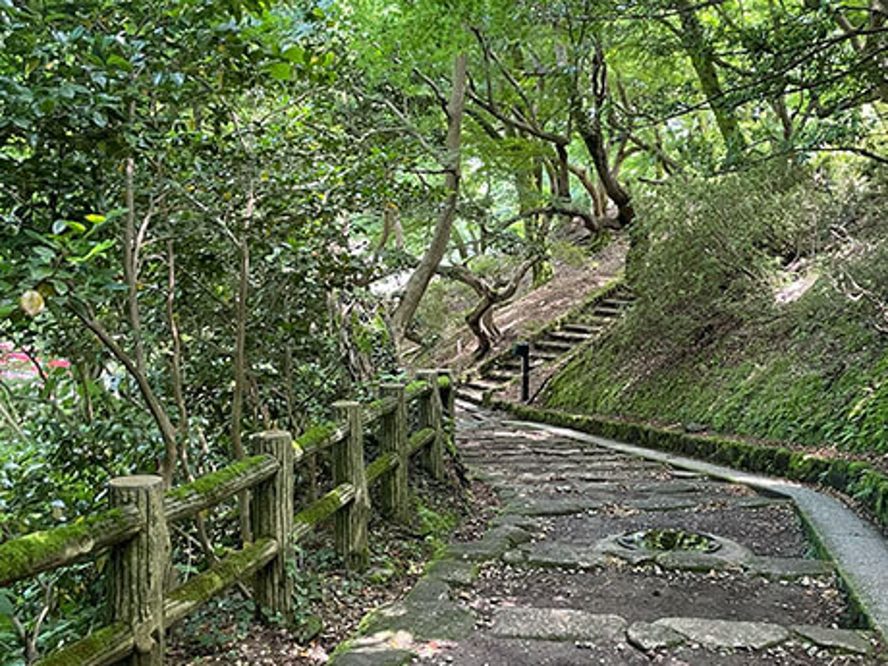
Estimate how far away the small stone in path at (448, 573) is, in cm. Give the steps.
Endpoints: (428, 567), (477, 578)
Real span ≈ 29.2 cm
Span in pixels = √((477 − 428)² + (578 − 567)²) = 50 px
Focal length ≈ 850 px
Distance = focal length × real span / span in pixels = 850 × 29.2 / 50 = 496.4 cm
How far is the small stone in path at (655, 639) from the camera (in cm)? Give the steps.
Endpoints: (626, 637), (684, 637)
Real span ≈ 26.7 cm
Span in pixels = 684 − 626 = 58 px
Distance = focal length × real span / span in pixels = 850 × 26.7 / 58 = 391.3 cm
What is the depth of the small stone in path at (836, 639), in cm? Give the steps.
Endpoints: (792, 632), (871, 642)
Real span ≈ 36.6 cm
Span in pixels = √((871 − 792)² + (642 − 632)²) = 80 px
Distance = focal length × real span / span in pixels = 850 × 36.6 / 80 = 388.9 cm
